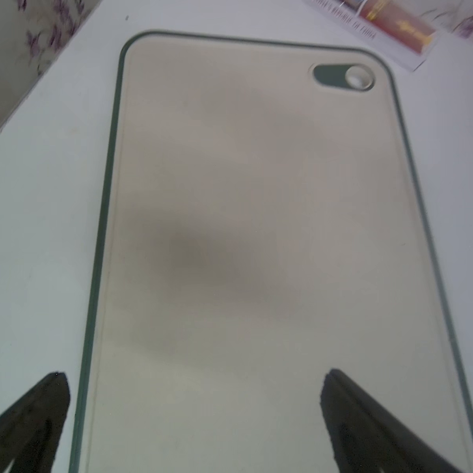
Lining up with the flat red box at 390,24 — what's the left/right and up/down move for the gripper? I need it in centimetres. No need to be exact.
24 centimetres right / 16 centimetres up.
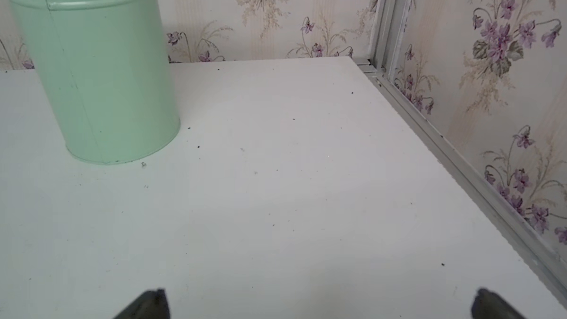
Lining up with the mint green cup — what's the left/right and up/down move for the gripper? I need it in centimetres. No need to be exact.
17 centimetres left / 2 centimetres up.
